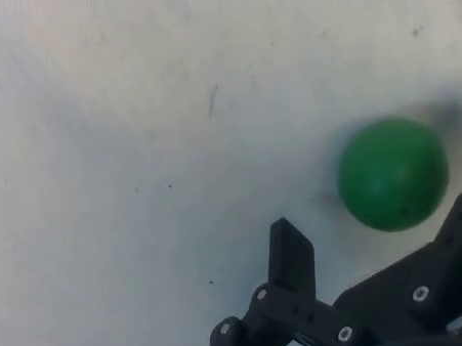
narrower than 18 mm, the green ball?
No
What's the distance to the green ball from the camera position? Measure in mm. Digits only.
228
